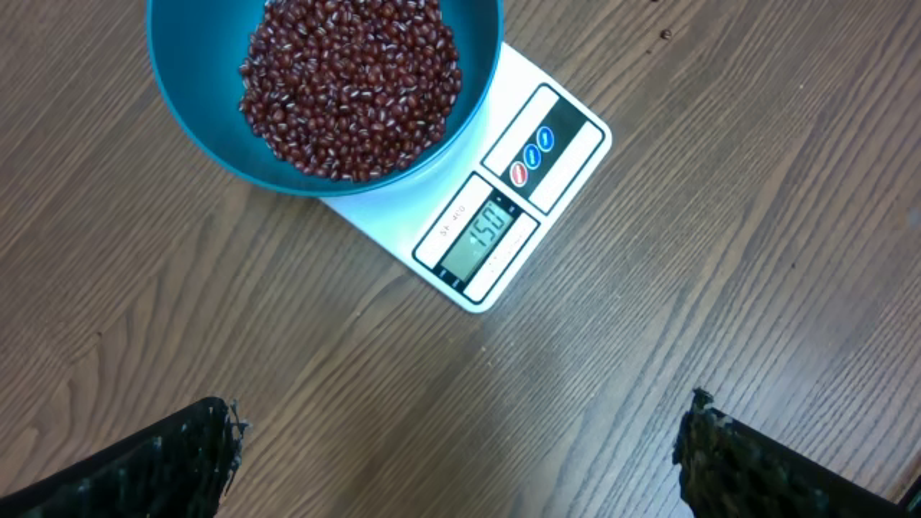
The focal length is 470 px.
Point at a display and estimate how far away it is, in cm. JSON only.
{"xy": [484, 232], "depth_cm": 30.1}
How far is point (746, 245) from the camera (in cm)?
32.0
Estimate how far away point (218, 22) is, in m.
0.255
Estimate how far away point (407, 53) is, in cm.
26.8
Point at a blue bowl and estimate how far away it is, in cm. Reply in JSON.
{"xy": [199, 29], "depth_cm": 24.5}
